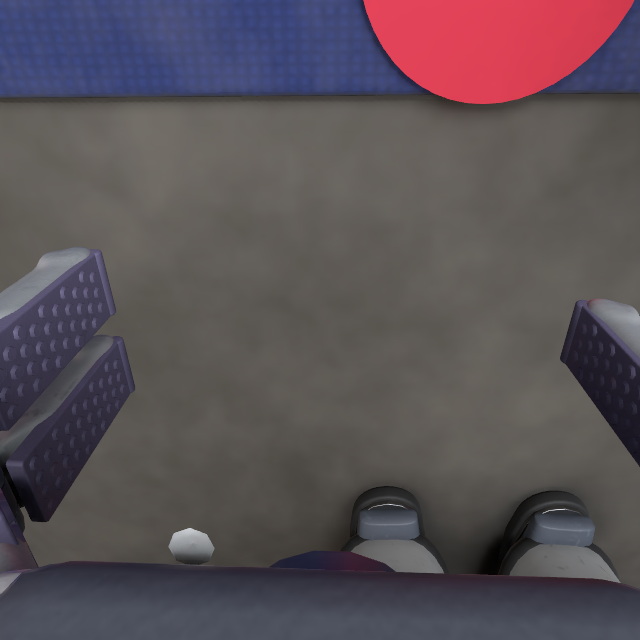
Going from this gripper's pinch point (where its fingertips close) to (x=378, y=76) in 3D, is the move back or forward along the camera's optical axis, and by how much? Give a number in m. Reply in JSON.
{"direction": "forward", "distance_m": 0.172}

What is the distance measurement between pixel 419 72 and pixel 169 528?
1.703 ft

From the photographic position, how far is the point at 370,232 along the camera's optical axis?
36.8 centimetres

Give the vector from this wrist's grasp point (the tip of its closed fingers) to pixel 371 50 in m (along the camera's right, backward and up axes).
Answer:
(0.026, -0.165, 0.165)

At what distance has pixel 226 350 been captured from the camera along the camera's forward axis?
0.43 meters

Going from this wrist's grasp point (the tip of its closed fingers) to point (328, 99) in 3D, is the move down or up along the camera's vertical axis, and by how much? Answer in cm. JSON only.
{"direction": "up", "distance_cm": 14.7}

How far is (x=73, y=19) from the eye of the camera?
296 millimetres

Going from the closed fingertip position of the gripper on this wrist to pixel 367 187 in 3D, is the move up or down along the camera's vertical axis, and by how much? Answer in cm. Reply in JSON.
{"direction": "up", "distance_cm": 9.7}

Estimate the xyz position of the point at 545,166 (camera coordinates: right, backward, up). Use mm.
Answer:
(156, -339, 106)

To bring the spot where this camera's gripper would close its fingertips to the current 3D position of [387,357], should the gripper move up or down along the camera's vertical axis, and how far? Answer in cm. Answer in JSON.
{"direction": "down", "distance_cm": 3.1}

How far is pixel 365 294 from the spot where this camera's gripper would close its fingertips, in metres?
0.27

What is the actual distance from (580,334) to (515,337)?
0.991 feet

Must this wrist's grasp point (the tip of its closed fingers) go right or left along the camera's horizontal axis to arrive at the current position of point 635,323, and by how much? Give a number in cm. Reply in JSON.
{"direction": "right", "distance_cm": 6.8}

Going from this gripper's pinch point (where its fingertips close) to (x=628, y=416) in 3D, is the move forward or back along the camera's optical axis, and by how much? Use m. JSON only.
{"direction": "back", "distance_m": 0.029}

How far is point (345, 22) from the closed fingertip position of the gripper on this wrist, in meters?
0.24

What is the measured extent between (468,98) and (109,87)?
22.8cm

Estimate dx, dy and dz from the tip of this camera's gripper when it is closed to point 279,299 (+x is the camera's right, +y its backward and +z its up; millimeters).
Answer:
(-38, -268, 18)

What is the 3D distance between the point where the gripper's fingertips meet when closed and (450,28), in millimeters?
241

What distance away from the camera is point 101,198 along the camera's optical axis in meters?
0.36

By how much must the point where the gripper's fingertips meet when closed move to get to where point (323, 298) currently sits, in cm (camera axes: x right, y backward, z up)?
(-0.2, -26.5, 1.9)
